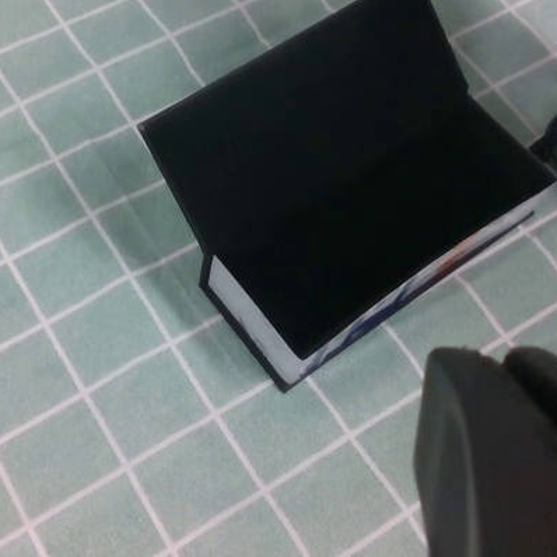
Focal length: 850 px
The real width of the black flap lid at column 318, row 109 is roughly 0.073 m.
